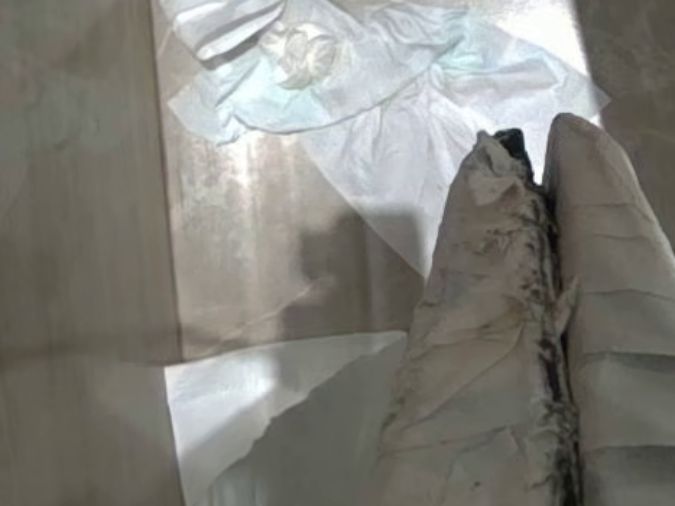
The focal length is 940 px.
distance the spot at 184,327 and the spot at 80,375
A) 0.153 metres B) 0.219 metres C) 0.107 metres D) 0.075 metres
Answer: A
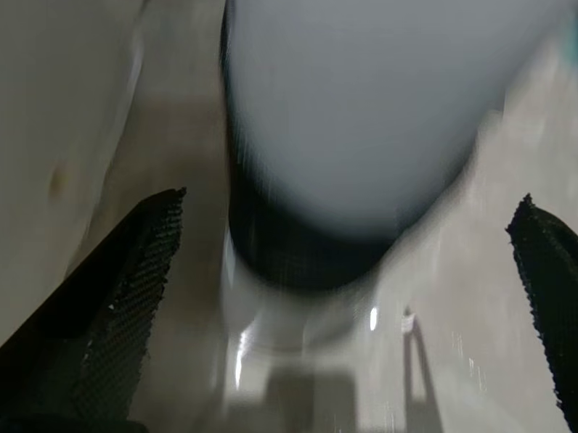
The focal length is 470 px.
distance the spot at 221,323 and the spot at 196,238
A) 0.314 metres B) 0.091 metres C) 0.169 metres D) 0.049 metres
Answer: D
